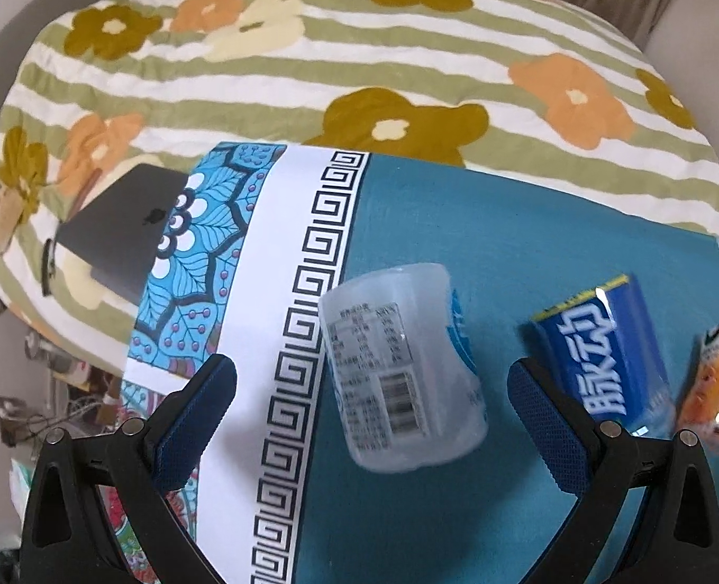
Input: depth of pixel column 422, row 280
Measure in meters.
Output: 0.119
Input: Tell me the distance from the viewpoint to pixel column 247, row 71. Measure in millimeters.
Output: 484
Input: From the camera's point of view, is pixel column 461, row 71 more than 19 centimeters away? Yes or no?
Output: yes
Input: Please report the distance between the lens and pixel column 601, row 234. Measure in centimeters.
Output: 18.1
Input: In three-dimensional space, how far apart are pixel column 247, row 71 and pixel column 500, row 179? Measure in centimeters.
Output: 53.4
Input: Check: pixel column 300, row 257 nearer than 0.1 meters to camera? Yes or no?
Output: no
